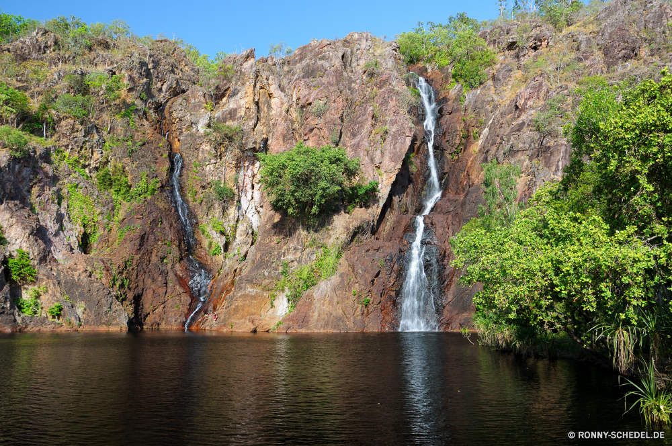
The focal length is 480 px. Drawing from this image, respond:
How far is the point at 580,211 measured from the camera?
75.2ft

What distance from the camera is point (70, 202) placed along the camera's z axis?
61.8m

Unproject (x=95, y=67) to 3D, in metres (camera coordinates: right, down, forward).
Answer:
(-38.54, -24.88, 77.56)

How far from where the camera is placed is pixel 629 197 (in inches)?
728

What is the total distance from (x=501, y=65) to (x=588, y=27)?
14.4m

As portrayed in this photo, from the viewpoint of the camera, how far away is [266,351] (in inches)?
1353

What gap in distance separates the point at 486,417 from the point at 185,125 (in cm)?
7136

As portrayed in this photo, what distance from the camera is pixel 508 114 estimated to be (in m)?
66.2

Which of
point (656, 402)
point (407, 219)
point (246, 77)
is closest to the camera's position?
point (656, 402)

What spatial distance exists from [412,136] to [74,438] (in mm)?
57872

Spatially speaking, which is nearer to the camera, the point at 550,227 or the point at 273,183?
the point at 550,227

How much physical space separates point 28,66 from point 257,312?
179ft

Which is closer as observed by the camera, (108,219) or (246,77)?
(108,219)

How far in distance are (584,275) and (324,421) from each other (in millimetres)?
10599

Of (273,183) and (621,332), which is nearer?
(621,332)

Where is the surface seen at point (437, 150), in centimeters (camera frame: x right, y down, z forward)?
(1447, -1043, 6938)

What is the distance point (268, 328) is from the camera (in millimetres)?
54812

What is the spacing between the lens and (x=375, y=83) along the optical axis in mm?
72625

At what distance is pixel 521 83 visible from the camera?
69.7m

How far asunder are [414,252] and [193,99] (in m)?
46.7

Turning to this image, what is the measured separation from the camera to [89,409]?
56.9ft

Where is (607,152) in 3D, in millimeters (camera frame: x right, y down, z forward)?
(10503, -2720, 18781)

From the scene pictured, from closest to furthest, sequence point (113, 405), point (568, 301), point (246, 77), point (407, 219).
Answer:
1. point (113, 405)
2. point (568, 301)
3. point (407, 219)
4. point (246, 77)
